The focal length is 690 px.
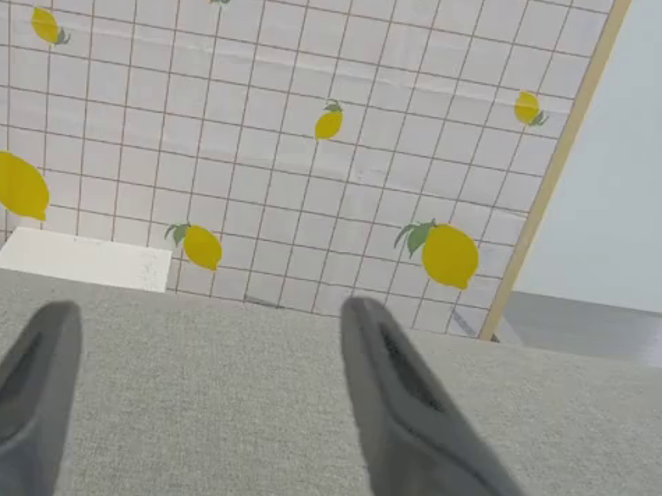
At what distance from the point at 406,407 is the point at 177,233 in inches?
33.96

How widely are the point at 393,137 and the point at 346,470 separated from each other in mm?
650

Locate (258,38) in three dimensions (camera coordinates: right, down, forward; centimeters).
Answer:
(-8.8, -25.2, 82.1)

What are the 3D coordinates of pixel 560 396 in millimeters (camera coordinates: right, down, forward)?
(127, 84, 416)

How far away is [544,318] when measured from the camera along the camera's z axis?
1290mm

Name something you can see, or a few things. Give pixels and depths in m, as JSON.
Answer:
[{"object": "lemon-print wall", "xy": [130, 77], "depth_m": 0.817}]

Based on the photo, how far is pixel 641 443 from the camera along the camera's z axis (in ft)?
1.271

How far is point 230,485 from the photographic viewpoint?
272mm

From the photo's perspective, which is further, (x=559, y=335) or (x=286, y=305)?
(x=559, y=335)

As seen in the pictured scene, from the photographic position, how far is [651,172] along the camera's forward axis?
1.190 metres

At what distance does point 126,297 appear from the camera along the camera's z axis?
0.409 m

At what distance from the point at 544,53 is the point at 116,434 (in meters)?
0.758

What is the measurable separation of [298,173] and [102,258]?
28.2cm

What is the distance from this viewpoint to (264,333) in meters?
0.401

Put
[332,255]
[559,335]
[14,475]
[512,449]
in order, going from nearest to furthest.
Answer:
[14,475], [512,449], [332,255], [559,335]

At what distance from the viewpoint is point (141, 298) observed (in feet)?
1.346

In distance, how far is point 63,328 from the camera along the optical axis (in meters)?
0.094

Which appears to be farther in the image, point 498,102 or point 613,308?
point 613,308
